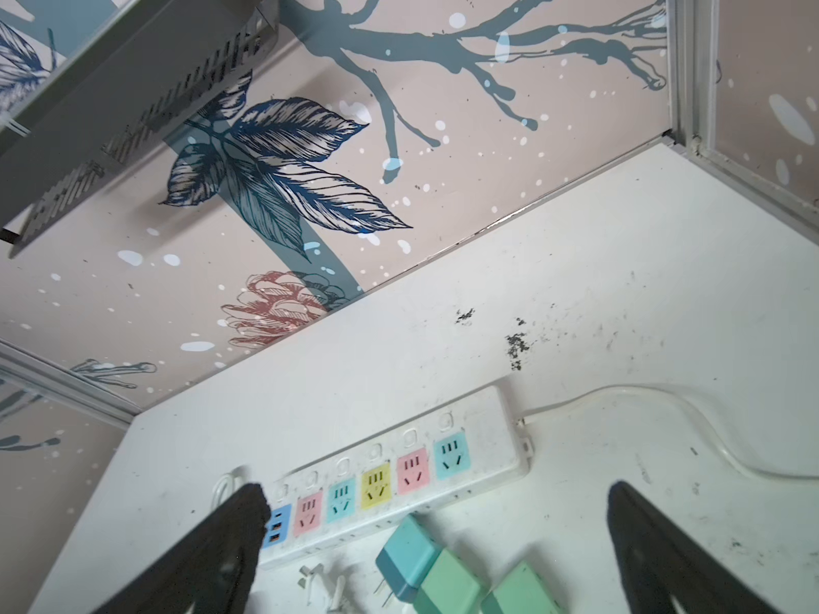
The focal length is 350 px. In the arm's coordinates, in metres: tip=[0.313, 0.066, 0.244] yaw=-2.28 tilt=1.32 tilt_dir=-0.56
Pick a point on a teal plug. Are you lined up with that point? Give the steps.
Teal plug: pixel (407, 553)
Where the gripper would land if lowered vertically: (598, 610)
Offset right in the image ≈ -0.137 m
Offset up in the image ≈ 0.040 m
Image right, in the arm's axes = (cos(yaw), sin(yaw)) = (cos(-2.28), sin(-2.28)) = (-0.651, -0.759)
Image up, in the arm's axes = (-sin(yaw), cos(yaw)) = (0.759, -0.651)
Move = offset right · image right + offset up · image up = -0.137 · (-0.651, -0.759) + 0.040 · (0.759, -0.651) = (0.120, 0.078) m
Goal = tip + move = (0.313, 0.066) + (0.120, 0.078) = (0.433, 0.144) m
Distance to move = √(0.120² + 0.078²) = 0.143 m
Lined up (within 0.02 m)? 0.143 ≥ 0.02, so no
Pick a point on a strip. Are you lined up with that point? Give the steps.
Strip: pixel (387, 479)
Where the gripper would land if lowered vertically: (598, 610)
Offset right in the image ≈ -0.160 m
Offset up in the image ≈ 0.099 m
Image right, in the arm's axes = (cos(yaw), sin(yaw)) = (cos(-2.28), sin(-2.28)) = (-0.651, -0.759)
Image up, in the arm's axes = (-sin(yaw), cos(yaw)) = (0.759, -0.651)
Move = offset right · image right + offset up · image up = -0.160 · (-0.651, -0.759) + 0.099 · (0.759, -0.651) = (0.179, 0.057) m
Goal = tip + move = (0.313, 0.066) + (0.179, 0.057) = (0.492, 0.123) m
Distance to move = √(0.179² + 0.057²) = 0.188 m
Lined up (within 0.02 m)? 0.188 ≥ 0.02, so no
